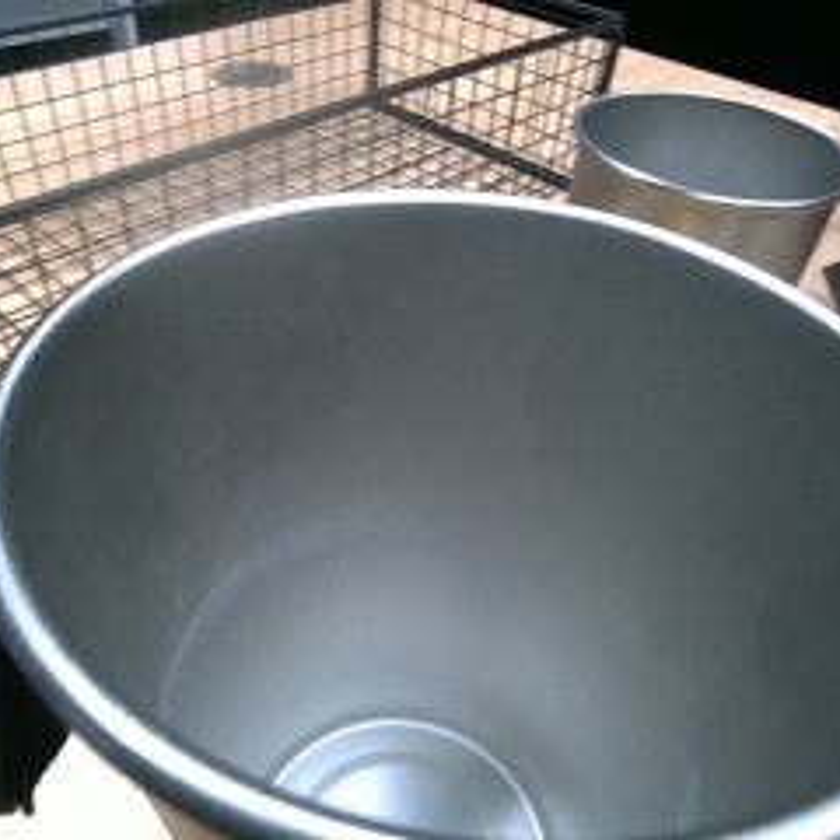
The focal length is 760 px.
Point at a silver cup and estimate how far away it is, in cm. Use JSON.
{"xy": [694, 162], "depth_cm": 25.0}
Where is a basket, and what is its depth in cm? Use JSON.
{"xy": [68, 155], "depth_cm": 37.5}
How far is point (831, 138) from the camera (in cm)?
21.8
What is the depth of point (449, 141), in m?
0.407
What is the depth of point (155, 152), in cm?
37.9
